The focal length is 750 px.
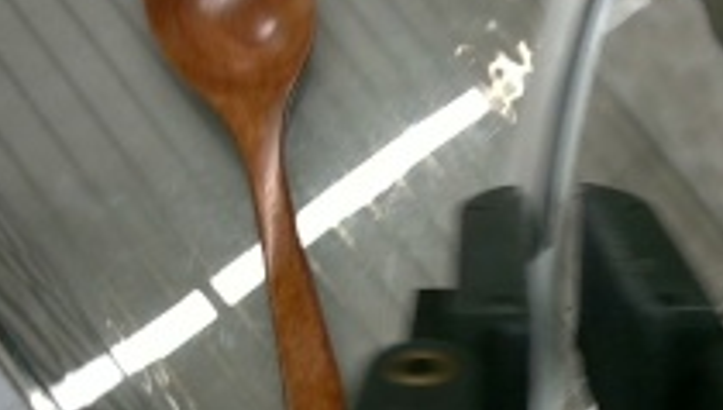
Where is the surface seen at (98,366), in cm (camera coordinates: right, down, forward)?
(-5.8, 3.6, 17.9)

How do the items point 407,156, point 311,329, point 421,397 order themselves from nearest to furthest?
point 421,397, point 311,329, point 407,156

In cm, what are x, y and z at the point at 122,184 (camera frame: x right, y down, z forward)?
(-5.6, -0.5, 19.1)

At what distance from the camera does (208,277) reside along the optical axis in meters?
0.186

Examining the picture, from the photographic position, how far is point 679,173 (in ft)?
0.670

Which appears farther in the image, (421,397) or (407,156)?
(407,156)

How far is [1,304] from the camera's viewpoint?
18.1cm

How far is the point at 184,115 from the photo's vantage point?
7.77 inches

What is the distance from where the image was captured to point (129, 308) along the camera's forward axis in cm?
18.3

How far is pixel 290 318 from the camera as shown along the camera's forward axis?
0.180 m

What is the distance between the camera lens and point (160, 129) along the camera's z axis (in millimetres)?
196

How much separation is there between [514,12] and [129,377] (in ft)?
0.459

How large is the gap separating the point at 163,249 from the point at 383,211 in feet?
0.175

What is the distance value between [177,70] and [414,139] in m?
0.061

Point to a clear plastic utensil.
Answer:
(587, 5)

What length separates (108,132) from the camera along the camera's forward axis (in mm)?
194

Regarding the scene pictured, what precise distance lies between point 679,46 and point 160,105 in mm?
132

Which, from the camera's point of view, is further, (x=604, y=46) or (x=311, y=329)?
(x=604, y=46)
